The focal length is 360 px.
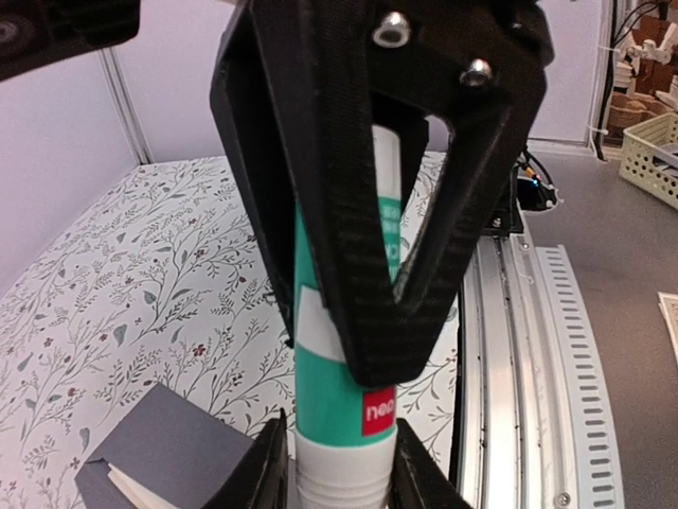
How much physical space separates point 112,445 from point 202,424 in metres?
0.087

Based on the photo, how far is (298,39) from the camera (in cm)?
4.8

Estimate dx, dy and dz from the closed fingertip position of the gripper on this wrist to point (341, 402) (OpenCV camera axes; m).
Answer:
(0.001, -0.022, -0.027)

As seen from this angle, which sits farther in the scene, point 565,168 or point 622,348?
point 565,168

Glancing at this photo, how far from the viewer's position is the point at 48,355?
0.335 meters

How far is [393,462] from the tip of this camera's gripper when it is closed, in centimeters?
2.2

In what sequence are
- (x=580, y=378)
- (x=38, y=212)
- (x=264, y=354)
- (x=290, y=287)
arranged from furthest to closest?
(x=38, y=212), (x=264, y=354), (x=580, y=378), (x=290, y=287)

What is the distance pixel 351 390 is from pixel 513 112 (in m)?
0.066

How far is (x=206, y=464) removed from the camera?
0.229 m

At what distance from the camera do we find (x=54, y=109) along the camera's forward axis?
21.50 inches

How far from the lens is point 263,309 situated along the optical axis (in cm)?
36.4

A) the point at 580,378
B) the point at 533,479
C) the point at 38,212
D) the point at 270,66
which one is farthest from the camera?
the point at 38,212

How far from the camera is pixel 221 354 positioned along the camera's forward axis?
323mm

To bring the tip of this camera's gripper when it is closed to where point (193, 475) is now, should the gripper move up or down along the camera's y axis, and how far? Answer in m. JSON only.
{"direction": "down", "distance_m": 0.117}

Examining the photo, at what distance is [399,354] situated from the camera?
6.4cm

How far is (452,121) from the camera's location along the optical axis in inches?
2.95

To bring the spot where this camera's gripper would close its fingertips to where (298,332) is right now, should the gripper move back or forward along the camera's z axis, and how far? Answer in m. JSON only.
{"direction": "back", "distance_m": 0.022}

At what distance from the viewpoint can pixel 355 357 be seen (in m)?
0.061

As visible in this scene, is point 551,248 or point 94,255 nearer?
point 551,248

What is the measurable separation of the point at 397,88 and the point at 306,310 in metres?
0.048

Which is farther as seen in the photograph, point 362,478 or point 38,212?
point 38,212

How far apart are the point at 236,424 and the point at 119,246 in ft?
1.250

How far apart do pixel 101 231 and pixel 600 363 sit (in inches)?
28.55

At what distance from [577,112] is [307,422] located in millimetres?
717

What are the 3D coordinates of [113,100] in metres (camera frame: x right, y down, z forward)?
(-0.530, -0.357, 0.703)

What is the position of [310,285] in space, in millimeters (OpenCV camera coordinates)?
(-5, 7, 69)

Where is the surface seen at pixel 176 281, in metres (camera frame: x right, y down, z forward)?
(-0.196, 0.039, 0.415)
